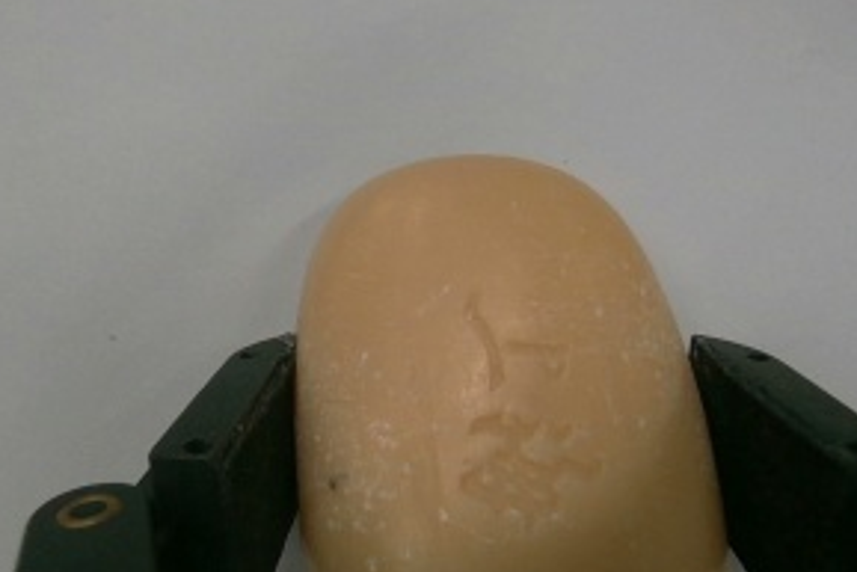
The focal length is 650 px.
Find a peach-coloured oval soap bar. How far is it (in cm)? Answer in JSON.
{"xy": [511, 526], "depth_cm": 6.7}
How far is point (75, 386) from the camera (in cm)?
11.2
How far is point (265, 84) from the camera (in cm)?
13.5
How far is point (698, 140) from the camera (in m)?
0.13
